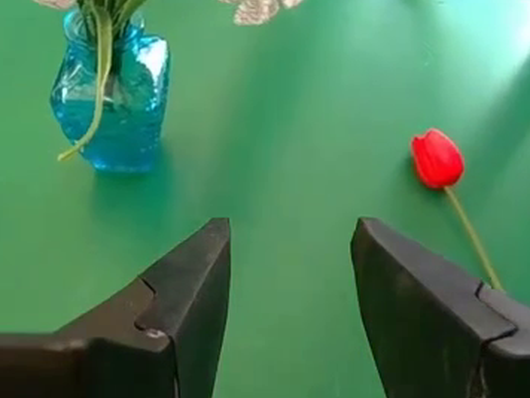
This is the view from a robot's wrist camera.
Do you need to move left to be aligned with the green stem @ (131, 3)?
Yes.
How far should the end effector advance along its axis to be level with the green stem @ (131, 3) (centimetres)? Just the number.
18.5
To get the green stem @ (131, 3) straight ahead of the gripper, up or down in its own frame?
up
